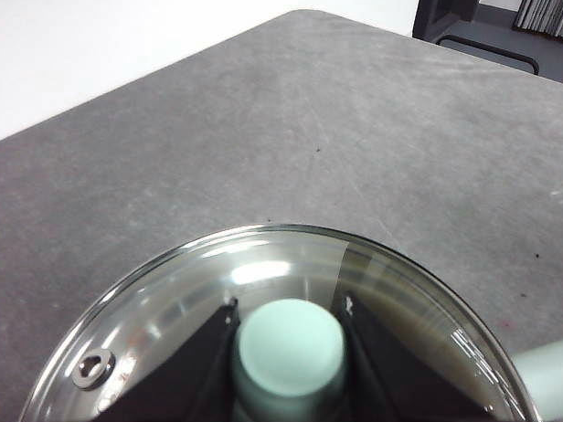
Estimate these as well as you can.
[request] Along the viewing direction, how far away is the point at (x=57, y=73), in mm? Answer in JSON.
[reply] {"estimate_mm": 492}
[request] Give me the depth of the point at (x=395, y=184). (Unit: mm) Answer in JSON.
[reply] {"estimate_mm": 436}
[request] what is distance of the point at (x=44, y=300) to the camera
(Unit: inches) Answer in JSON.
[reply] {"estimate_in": 12.9}
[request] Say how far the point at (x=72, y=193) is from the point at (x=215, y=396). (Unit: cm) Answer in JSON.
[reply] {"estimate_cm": 38.0}
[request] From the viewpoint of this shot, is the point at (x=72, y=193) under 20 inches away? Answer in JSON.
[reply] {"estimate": true}
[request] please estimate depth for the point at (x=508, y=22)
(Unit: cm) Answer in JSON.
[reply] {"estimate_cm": 270.0}
